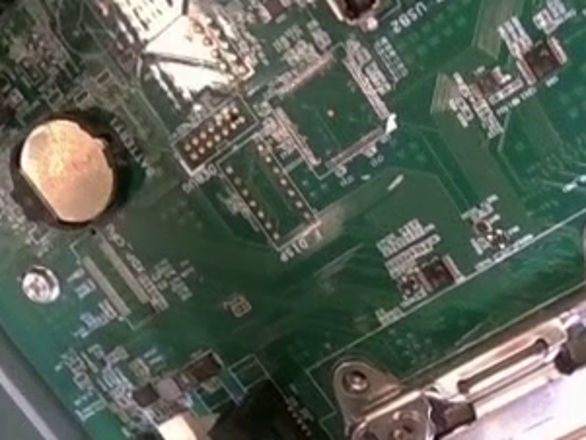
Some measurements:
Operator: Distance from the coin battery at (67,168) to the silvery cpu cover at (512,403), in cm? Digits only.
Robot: 10
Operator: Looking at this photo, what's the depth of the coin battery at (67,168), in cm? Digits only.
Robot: 15
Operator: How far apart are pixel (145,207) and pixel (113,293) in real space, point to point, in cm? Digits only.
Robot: 2
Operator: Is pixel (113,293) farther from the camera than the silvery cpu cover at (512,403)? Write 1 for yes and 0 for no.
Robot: 1
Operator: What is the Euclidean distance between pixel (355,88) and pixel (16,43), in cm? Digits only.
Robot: 7
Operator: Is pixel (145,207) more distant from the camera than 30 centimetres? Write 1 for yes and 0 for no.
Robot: 0
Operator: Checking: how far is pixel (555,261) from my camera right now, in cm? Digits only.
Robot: 14
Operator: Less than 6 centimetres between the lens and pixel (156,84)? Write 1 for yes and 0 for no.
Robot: 0
